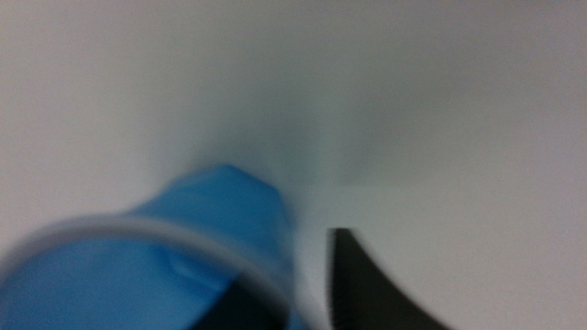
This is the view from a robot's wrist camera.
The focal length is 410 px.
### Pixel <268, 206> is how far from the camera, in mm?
Approximately 138 millimetres

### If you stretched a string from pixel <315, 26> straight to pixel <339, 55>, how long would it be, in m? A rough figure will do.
Approximately 0.01 metres

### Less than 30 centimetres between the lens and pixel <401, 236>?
Yep

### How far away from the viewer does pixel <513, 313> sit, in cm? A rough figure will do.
Approximately 12 centimetres

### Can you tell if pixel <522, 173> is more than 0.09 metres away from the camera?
Yep

